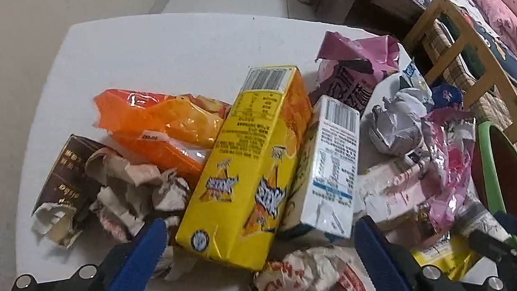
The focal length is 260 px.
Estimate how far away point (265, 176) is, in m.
0.150
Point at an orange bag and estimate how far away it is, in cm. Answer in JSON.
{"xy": [161, 128], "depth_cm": 14.5}
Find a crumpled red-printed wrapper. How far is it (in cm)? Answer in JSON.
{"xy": [312, 284], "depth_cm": 13.0}
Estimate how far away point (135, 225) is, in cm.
12.5
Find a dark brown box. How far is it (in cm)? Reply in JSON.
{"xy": [65, 179], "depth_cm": 15.0}
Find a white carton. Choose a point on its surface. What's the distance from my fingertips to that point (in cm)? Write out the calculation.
Where the fingertips would meet: pixel (261, 218), depth ≈ 13.1 cm
White carton: pixel (330, 170), depth ≈ 17.1 cm
Forward = object depth - fingertip depth = 17.1 - 13.1 = 4.0 cm
Right of the fingertips ≈ 4.7 cm
Down from the fingertips ≈ -2.1 cm
Total distance = sqrt(forward^2 + right^2 + down^2) = sqrt(4.0^2 + 4.7^2 + (-2.1)^2) = 6.5 cm
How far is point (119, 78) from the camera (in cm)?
22.7
